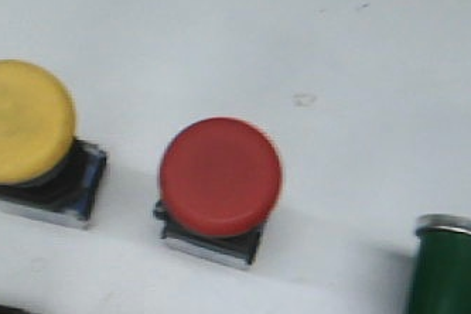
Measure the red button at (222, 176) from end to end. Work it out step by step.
True size ≈ 3.6 cm
Edge pixels: (160, 176), (280, 176)
Size in the image = 280 - 160 = 120 px
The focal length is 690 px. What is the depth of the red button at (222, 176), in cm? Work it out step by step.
Depth = focal length · true size / size in the image = 690 · 3.6 / 120 = 20.7 cm
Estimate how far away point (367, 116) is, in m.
0.305
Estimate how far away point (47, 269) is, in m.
0.269
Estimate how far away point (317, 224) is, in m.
0.292
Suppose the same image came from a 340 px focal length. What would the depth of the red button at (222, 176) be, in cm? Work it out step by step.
Depth = focal length · true size / size in the image = 340 · 3.6 / 120 = 10.2 cm
